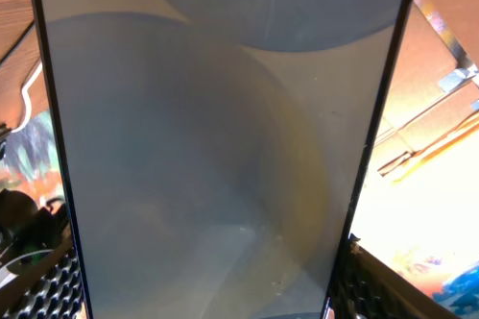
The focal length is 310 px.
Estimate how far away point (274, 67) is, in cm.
6.6
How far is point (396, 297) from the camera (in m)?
0.07
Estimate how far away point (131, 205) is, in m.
0.08
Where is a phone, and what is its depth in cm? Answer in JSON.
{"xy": [218, 72], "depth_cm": 6.7}
